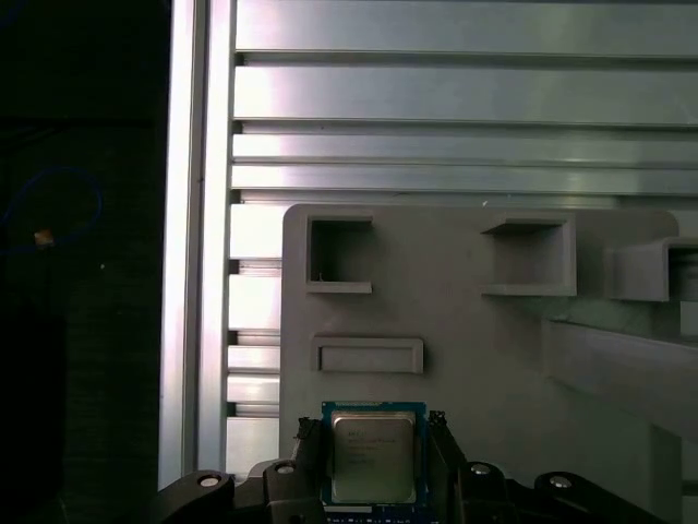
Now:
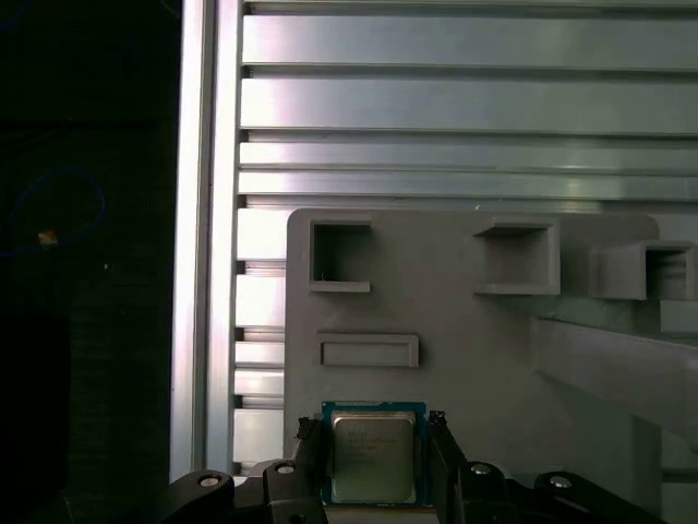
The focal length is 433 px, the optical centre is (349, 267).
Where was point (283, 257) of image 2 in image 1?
[279, 255]
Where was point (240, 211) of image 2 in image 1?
[233, 207]
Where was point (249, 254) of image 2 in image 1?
[243, 253]
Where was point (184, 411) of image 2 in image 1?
[174, 418]
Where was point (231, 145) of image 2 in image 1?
[224, 137]
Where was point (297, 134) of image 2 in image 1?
[293, 126]
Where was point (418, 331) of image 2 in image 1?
[422, 334]
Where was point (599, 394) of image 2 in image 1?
[621, 404]
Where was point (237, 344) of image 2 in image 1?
[230, 348]
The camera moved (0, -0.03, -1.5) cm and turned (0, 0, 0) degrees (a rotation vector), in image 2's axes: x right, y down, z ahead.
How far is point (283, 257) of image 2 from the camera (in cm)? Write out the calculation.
In image 1: (279, 255)
Lens distortion: small
Without the rotation = (279, 255) rotated by (0, 0, 0) degrees = (279, 255)
Parallax in x = 279 - 283 = -4 px, too small to triangulate
Depth ~ 25.9 cm
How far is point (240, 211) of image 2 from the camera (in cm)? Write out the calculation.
In image 1: (233, 207)
Lens distortion: small
Without the rotation = (233, 207) rotated by (0, 0, 0) degrees = (233, 207)
Parallax in x = 233 - 240 = -7 px, too small to triangulate
Depth ~ 26.0 cm
